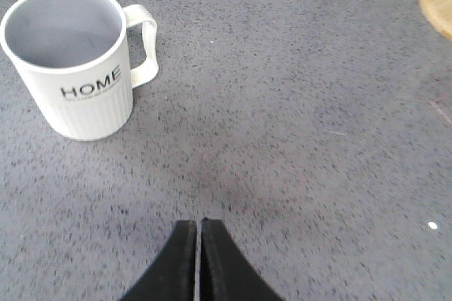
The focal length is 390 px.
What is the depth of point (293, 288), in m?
0.286
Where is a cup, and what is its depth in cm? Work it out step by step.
Pixel: (63, 41)
Endpoints: (28, 89), (150, 15)
Apparent size = sqrt((150 - 28)**2 + (89 - 15)**2) = 143 px
Physical size ~ 10.6 cm
Distance = focal length * physical size / apparent size = 390 * 10.6 / 143 = 28.9 cm
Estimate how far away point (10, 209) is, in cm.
30.0
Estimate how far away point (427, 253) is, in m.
0.306
